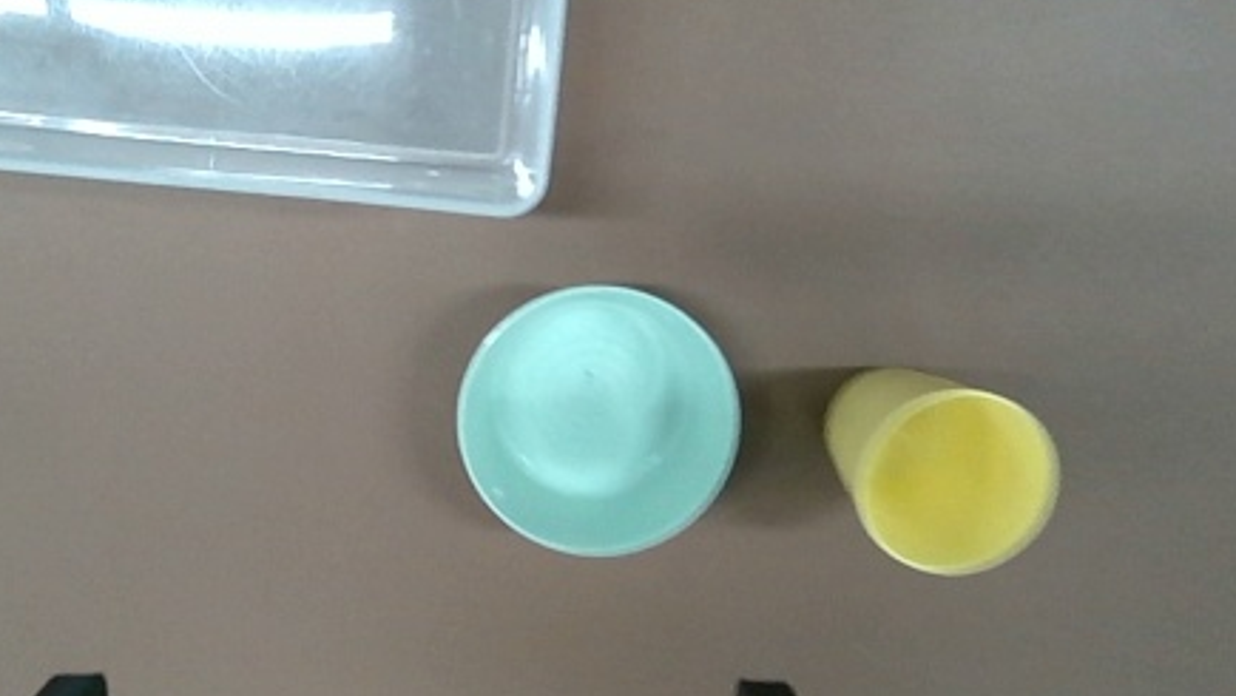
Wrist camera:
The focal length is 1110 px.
The real width of the cup near (941, 470) is roughly 3.7 inches.
The camera's distance to the bowl near (595, 421) comes out to 20.3 inches.
The bowl near (595, 421) and the cup near (941, 470) are 6.1 inches apart.
